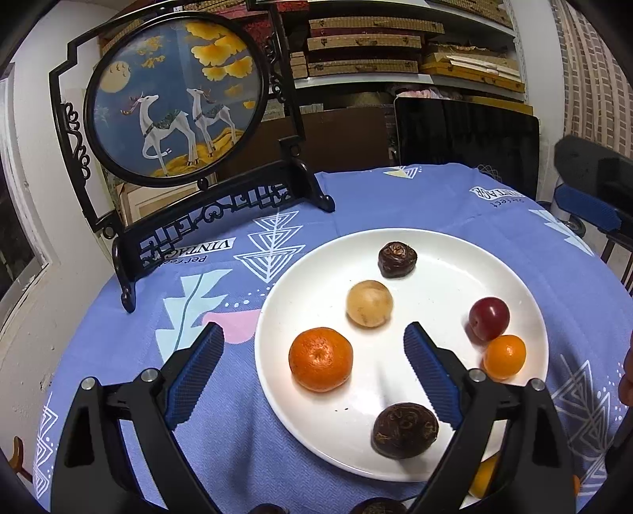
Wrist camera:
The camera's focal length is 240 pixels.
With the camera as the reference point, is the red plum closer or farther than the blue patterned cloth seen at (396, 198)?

Closer

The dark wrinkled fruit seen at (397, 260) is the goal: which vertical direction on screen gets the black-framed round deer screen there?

Down

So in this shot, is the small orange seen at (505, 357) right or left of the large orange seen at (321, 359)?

Right

